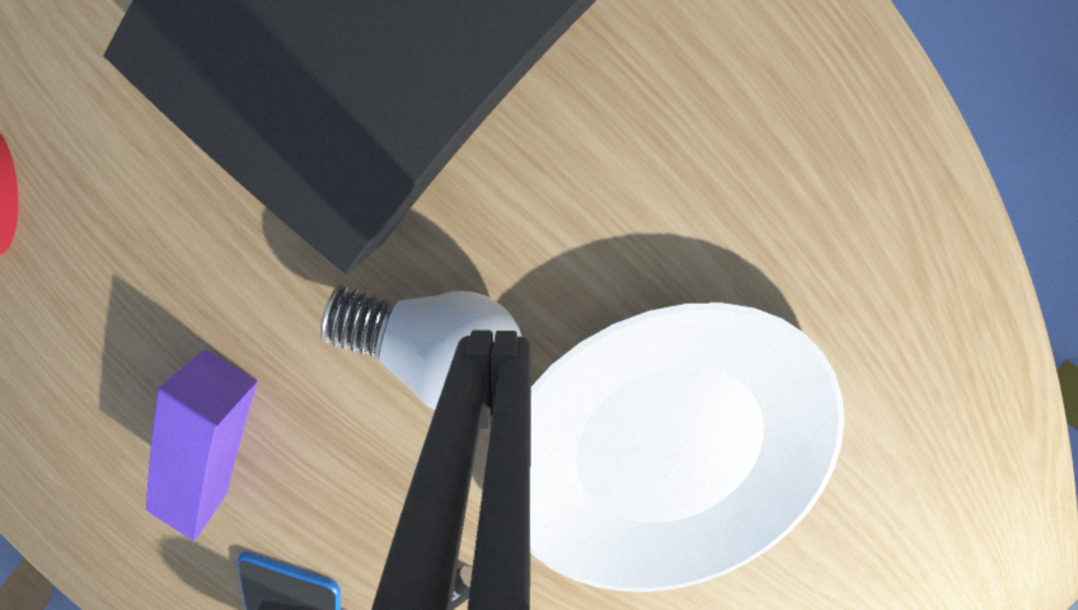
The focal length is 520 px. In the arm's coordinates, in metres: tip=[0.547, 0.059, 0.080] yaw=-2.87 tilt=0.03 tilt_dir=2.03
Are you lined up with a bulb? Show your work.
Bulb: pixel (411, 332)
Spot straight below the gripper: (507, 276)
Error right in the picture: about -0.035 m
Error up in the picture: about -0.010 m
Picture right, in the arm's axes = (cos(yaw), sin(yaw)) = (cos(-2.87), sin(-2.87)) = (-0.963, -0.268)
Picture up, in the arm's axes = (-sin(yaw), cos(yaw)) = (0.268, -0.963)
Move = error right * picture right + error up * picture up = -0.035 * (-0.963, -0.268) + (-0.010) * (0.268, -0.963) = (0.031, 0.019) m
Goal = tip + move = (0.547, 0.059) + (0.031, 0.019) = (0.578, 0.078) m
Distance to move = sqrt(0.031^2 + 0.019^2) = 0.036 m
Lined up (within 0.02 m)? 0.036 >= 0.02, so no
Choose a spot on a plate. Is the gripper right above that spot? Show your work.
Plate: pixel (679, 446)
Spot straight below the gripper: (507, 276)
Error right in the picture: about 0.085 m
Error up in the picture: about -0.088 m
Picture right, in the arm's axes = (cos(yaw), sin(yaw)) = (cos(-2.87), sin(-2.87)) = (-0.963, -0.268)
Picture up, in the arm's axes = (-sin(yaw), cos(yaw)) = (0.268, -0.963)
Move = error right * picture right + error up * picture up = 0.085 * (-0.963, -0.268) + (-0.088) * (0.268, -0.963) = (-0.105, 0.062) m
Goal = tip + move = (0.547, 0.059) + (-0.105, 0.062) = (0.442, 0.121) m
Distance to move = sqrt((-0.105)^2 + 0.062^2) = 0.122 m
Lined up (within 0.02 m)? 0.122 >= 0.02, so no
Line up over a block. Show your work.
Block: pixel (196, 441)
Spot straight below the gripper: (507, 276)
Error right in the picture: about -0.147 m
Error up in the picture: about -0.066 m
Picture right, in the arm's axes = (cos(yaw), sin(yaw)) = (cos(-2.87), sin(-2.87)) = (-0.963, -0.268)
Picture up, in the arm's axes = (-sin(yaw), cos(yaw)) = (0.268, -0.963)
Move = error right * picture right + error up * picture up = -0.147 * (-0.963, -0.268) + (-0.066) * (0.268, -0.963) = (0.124, 0.103) m
Goal = tip + move = (0.547, 0.059) + (0.124, 0.103) = (0.671, 0.162) m
Distance to move = sqrt(0.124^2 + 0.103^2) = 0.161 m
Lined up before the move (within 0.02 m)? 0.161 >= 0.02, so no
